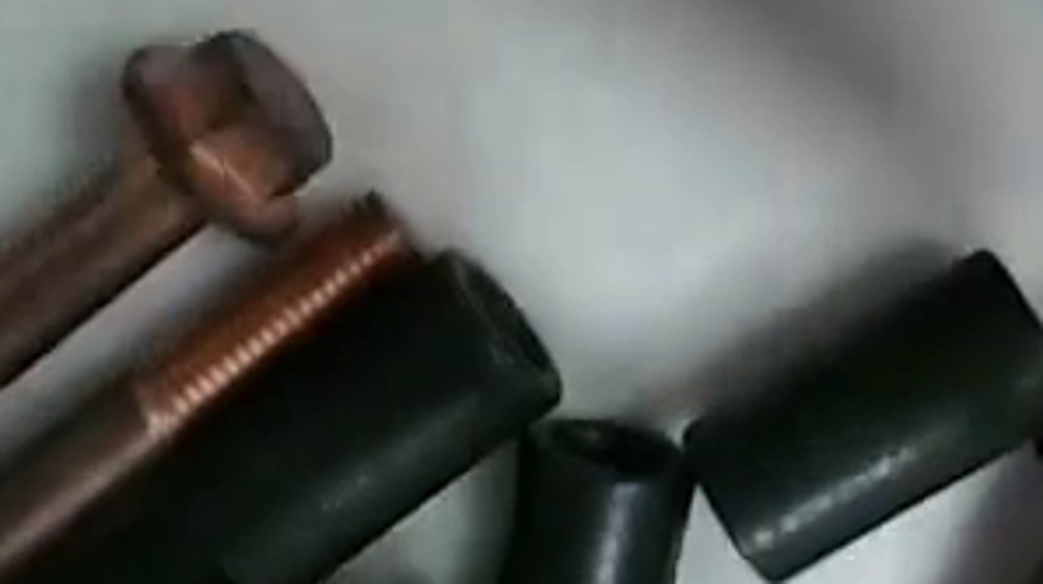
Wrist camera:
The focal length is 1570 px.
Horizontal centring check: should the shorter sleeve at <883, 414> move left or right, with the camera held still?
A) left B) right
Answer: A
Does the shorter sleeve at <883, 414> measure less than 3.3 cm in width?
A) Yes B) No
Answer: A
